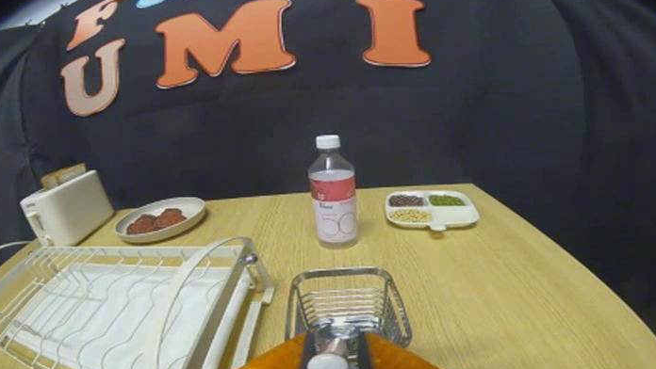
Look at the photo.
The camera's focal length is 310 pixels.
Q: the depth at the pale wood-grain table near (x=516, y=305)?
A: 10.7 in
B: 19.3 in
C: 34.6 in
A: A
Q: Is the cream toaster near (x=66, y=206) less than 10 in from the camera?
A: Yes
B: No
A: B
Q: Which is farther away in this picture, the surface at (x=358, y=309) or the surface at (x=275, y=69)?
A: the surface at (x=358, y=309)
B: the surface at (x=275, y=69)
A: B
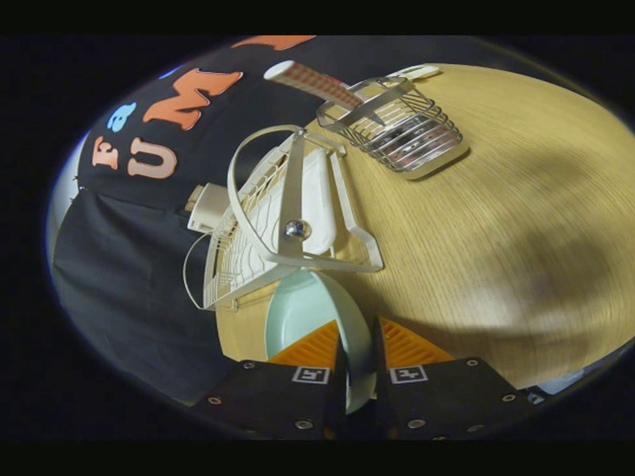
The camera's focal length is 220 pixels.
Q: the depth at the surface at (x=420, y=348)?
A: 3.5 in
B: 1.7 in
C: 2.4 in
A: A
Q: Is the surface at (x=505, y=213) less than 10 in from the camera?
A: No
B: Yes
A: B
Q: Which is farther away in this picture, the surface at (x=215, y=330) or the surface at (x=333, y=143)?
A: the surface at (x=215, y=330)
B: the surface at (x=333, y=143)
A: A
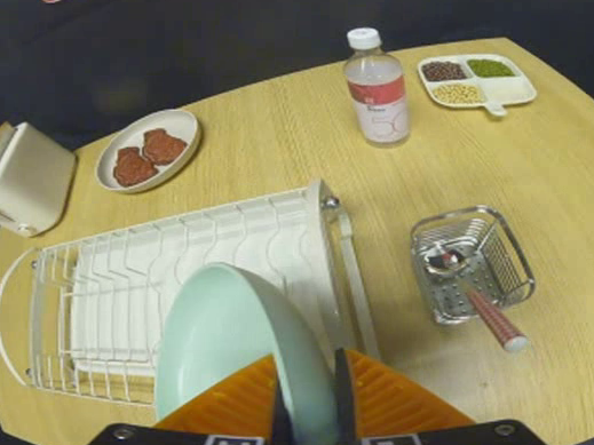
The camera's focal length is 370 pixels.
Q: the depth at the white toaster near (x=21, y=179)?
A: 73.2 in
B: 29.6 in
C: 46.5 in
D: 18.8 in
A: D
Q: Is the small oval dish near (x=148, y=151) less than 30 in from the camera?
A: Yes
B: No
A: A
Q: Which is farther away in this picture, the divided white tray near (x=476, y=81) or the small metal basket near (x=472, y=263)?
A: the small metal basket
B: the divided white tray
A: B
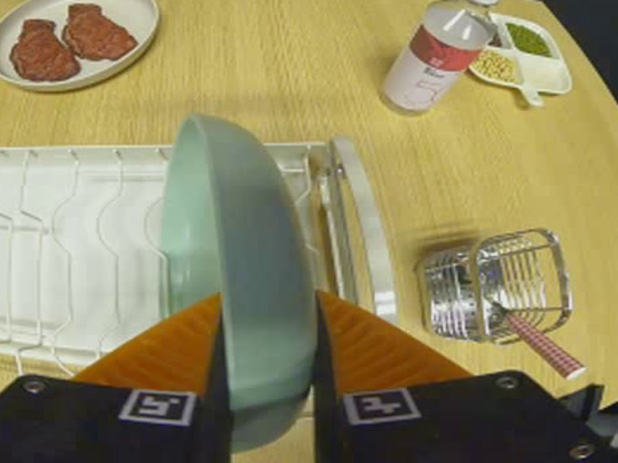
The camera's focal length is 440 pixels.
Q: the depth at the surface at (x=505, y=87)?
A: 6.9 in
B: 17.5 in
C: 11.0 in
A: B
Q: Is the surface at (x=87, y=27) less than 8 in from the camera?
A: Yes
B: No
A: B
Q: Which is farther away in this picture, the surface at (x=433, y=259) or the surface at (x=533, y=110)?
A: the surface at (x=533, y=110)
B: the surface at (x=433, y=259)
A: A
